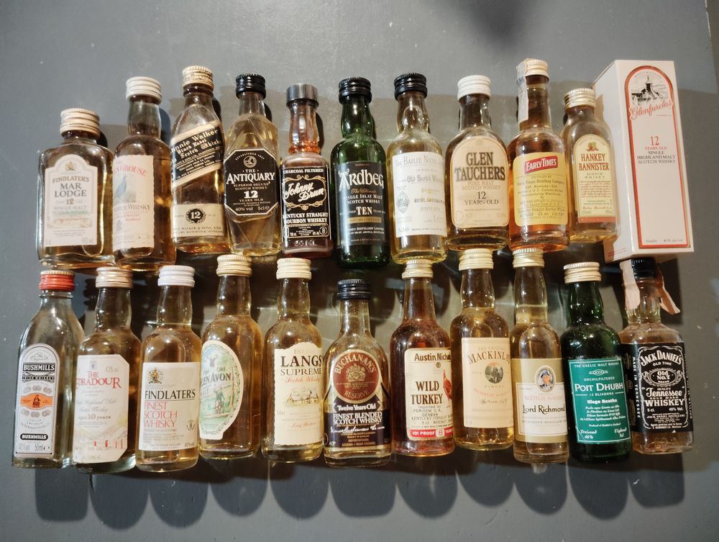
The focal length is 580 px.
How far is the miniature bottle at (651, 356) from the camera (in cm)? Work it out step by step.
Edges: (641, 258), (666, 453)
Actual size ≈ 11.8 cm
Size in pixels = √((666 - 641)² + (453 - 258)²) = 197 px
Distance = focal length · actual size / size in pixels = 580 · 11.8 / 197 = 34.7 cm
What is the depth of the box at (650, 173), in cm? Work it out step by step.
Edges: (637, 60), (651, 256)
Actual size ≈ 12.3 cm
Size in pixels = √((651 - 637)² + (256 - 60)²) = 196 px
Distance = focal length · actual size / size in pixels = 580 · 12.3 / 196 = 36.4 cm
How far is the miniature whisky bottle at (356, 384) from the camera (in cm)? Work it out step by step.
Edges: (357, 279), (356, 465)
Actual size ≈ 11.1 cm
Size in pixels = √((357 - 356)² + (465 - 279)²) = 186 px
Distance = focal length · actual size / size in pixels = 580 · 11.1 / 186 = 34.6 cm
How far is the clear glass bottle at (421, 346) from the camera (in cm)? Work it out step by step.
Edges: (416, 259), (423, 457)
Actual size ≈ 11.7 cm
Size in pixels = √((423 - 416)² + (457 - 259)²) = 198 px
Distance = focal length · actual size / size in pixels = 580 · 11.7 / 198 = 34.3 cm
